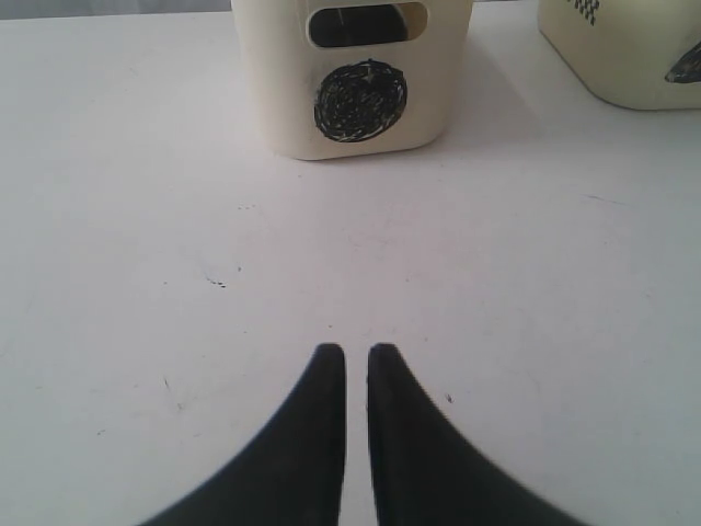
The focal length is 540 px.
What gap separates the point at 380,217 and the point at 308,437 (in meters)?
0.288

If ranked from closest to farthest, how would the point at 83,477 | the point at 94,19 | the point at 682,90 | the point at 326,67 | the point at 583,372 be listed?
the point at 83,477 < the point at 583,372 < the point at 326,67 < the point at 682,90 < the point at 94,19

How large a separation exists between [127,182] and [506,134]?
300 mm

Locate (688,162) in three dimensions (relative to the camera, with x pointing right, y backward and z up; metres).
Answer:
(0.260, -0.417, 0.058)

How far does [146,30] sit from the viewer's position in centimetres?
61.6

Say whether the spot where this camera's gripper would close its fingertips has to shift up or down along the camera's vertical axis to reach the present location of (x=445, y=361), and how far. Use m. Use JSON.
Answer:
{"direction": "down", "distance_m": 0.031}

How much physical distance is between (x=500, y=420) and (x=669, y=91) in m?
0.339

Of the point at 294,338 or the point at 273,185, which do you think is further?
the point at 273,185

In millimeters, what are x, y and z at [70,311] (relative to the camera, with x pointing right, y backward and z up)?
(-154, -302, -41)

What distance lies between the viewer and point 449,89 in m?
0.396

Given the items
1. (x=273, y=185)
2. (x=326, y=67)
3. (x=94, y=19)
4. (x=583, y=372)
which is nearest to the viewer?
(x=583, y=372)

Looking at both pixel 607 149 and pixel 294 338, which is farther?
pixel 607 149

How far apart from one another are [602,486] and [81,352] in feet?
0.836

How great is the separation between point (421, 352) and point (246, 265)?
0.392 feet

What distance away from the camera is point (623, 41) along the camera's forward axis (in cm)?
43.6

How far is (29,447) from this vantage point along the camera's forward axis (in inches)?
9.53

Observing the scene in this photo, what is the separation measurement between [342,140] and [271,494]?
1.139 feet

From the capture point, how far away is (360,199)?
38.1 cm

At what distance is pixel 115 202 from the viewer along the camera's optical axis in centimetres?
38.0

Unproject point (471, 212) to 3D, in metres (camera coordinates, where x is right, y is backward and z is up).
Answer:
(0.084, -0.371, 0.018)

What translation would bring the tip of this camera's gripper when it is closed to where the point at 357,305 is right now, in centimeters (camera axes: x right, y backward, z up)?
(0.3, -18.6, -0.6)

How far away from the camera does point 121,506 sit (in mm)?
223

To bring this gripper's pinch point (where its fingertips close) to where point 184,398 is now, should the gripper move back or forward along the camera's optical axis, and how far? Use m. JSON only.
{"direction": "forward", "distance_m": 0.141}

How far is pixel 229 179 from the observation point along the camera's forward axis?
1.313 feet

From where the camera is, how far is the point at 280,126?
392mm

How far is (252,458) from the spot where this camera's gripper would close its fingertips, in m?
0.047

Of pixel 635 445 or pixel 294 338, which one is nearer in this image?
pixel 635 445
